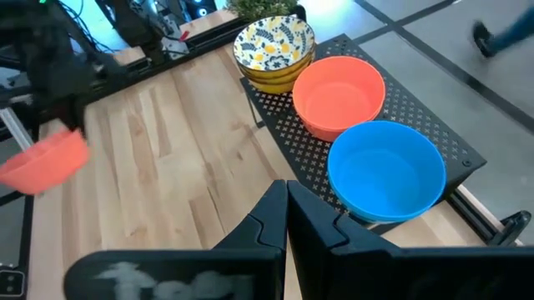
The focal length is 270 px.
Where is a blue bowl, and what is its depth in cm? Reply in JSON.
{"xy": [386, 165], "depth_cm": 33.1}
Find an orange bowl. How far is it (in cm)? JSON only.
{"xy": [340, 87], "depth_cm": 40.6}
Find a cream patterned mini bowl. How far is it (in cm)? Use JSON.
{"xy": [275, 42], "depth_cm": 44.4}
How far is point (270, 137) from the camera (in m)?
0.57
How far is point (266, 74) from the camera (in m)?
0.38
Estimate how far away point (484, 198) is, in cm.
124.8
